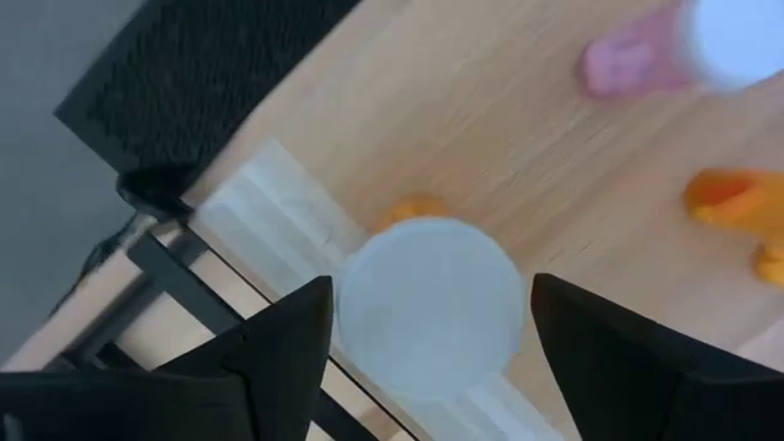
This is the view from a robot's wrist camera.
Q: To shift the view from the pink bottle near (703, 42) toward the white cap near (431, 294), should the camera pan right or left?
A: left
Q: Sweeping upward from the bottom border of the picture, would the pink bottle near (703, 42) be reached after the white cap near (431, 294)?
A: yes
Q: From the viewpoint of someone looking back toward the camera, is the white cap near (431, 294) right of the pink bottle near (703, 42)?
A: yes
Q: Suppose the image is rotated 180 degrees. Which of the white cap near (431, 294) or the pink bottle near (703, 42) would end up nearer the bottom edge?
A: the pink bottle
